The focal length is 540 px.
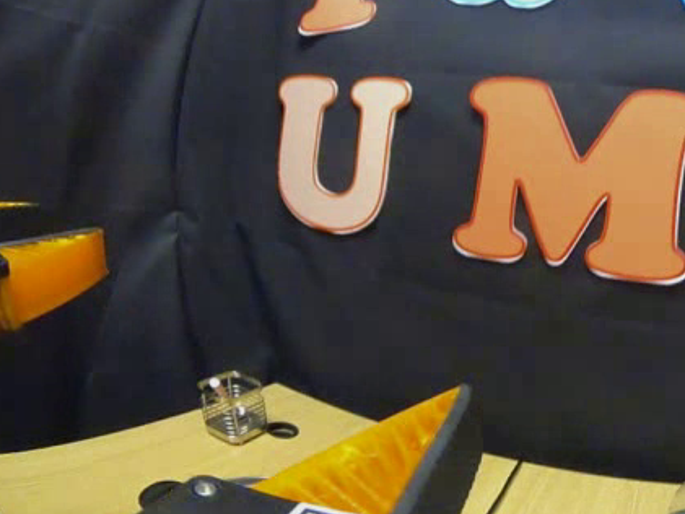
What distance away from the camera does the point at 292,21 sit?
979 millimetres

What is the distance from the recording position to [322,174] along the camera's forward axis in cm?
96.5

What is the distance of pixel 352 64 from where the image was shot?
2.972ft

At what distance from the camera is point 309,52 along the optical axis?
0.957 meters

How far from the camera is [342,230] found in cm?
95.7

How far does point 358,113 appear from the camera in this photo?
0.909 metres

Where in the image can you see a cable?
[500, 503]

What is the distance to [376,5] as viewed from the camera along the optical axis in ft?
2.860

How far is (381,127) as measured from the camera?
888mm

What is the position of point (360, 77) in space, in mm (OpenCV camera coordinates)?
(15, -350, 899)

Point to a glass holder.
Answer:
[233, 407]

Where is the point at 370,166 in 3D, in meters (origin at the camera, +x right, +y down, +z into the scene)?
(0.045, -0.173, 0.909)
